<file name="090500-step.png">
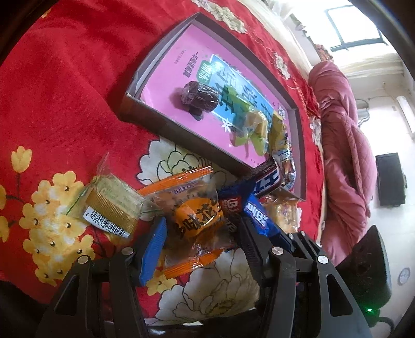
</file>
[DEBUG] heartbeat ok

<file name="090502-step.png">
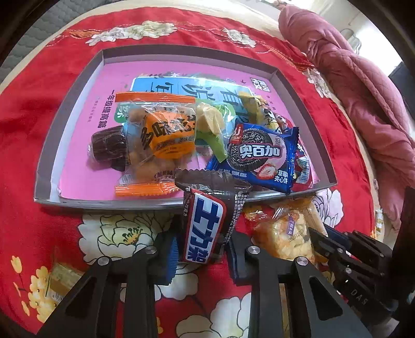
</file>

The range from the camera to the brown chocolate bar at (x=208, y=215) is 7.7 cm.
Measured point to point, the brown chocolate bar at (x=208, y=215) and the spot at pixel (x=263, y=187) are 6.3 cm apart.
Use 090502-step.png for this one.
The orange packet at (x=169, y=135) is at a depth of 9.7 cm.
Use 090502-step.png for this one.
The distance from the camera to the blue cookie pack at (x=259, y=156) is 12.1 cm.
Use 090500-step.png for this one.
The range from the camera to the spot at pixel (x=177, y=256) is 11.3 cm.
